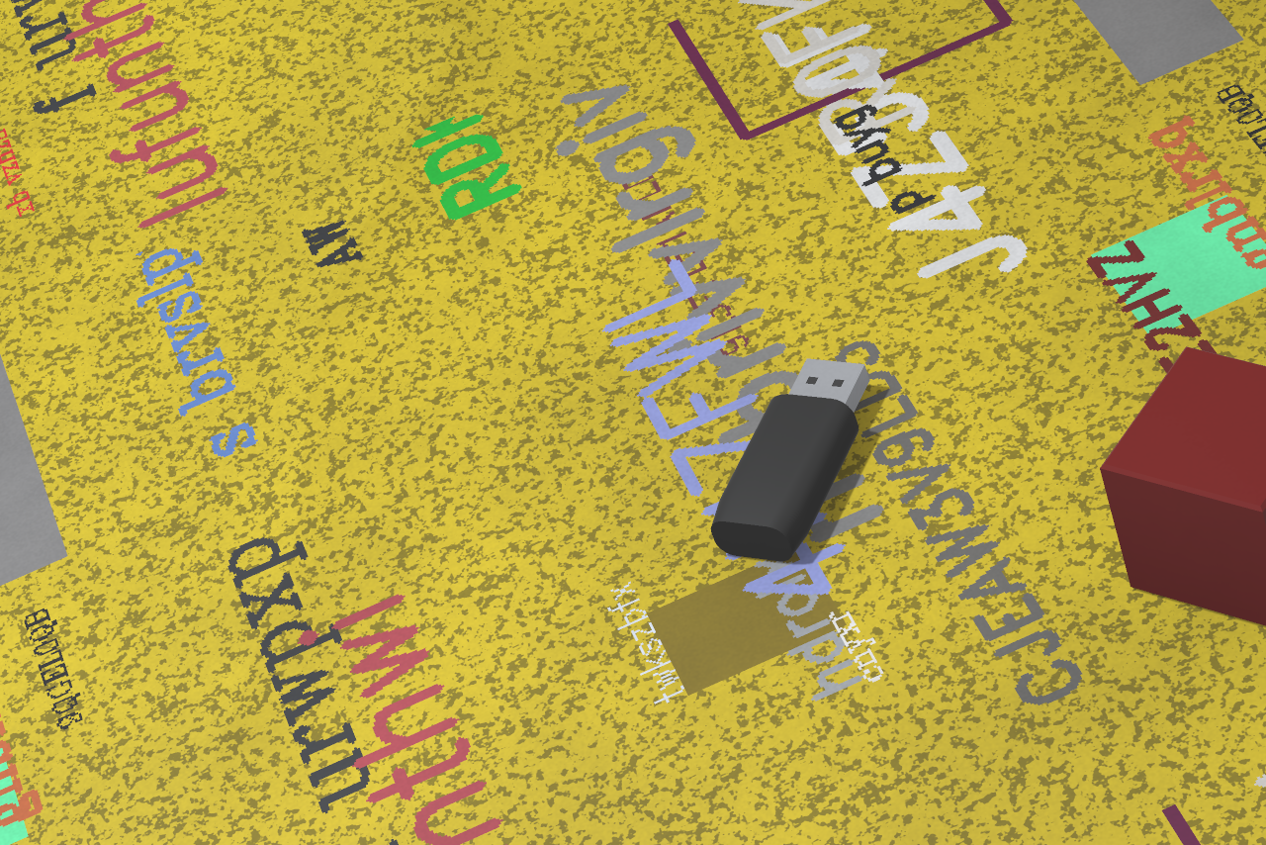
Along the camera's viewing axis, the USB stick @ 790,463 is 70.3 centimetres out.
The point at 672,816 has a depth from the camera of 66.3 centimetres.
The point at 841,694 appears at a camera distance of 67.3 centimetres.
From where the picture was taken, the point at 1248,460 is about 64.4 centimetres away.
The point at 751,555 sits 70.2 centimetres from the camera.
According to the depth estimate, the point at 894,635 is 68.0 centimetres from the camera.
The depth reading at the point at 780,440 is 70.8 centimetres.
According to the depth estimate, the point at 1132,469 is 64.9 centimetres from the camera.
